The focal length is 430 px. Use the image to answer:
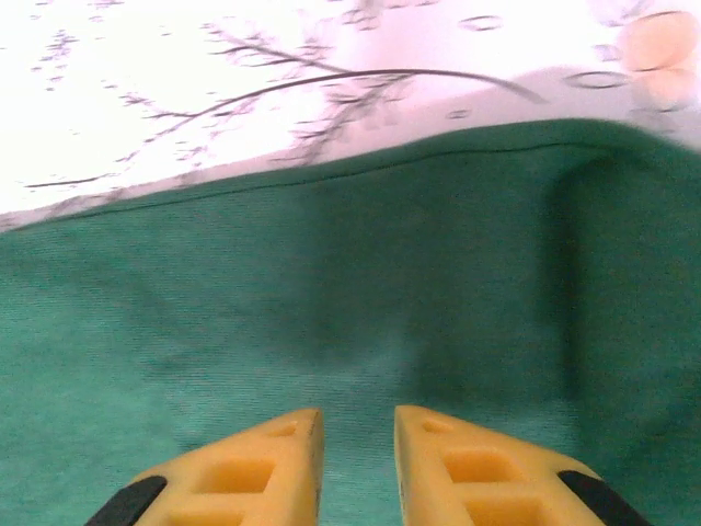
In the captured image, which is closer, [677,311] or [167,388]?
[677,311]

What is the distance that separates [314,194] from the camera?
0.105 meters

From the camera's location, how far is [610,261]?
9.4cm

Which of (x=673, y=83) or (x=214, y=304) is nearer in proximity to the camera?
(x=673, y=83)

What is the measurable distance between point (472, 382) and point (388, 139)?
0.201 feet

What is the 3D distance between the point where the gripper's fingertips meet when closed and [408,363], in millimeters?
21

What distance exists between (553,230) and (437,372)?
0.140 ft

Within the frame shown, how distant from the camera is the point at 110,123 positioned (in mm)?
113

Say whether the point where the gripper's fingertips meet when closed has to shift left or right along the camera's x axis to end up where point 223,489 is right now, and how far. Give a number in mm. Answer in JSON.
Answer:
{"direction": "left", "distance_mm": 23}

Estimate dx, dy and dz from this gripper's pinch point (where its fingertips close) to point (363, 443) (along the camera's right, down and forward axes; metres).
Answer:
(0.001, 0.012, 0.019)

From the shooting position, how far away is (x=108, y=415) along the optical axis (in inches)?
4.97

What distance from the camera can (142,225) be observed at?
0.378 ft

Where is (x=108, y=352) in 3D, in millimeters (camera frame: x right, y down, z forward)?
(-71, 26, 123)

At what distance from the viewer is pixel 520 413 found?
0.102m

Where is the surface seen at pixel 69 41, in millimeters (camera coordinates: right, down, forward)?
(-75, -59, 112)

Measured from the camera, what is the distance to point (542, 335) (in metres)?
0.098

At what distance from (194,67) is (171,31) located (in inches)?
0.43

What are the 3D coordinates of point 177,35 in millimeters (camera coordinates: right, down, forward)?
(-44, -57, 106)

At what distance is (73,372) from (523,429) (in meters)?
0.127

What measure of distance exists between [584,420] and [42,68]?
16.7cm

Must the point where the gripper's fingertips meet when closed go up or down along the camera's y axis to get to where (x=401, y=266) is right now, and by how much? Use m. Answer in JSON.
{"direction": "up", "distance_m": 0.035}

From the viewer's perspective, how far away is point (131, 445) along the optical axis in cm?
12.6

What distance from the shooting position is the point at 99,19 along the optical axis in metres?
0.109

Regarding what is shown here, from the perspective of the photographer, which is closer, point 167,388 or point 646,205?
point 646,205

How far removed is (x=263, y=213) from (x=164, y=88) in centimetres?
4.1
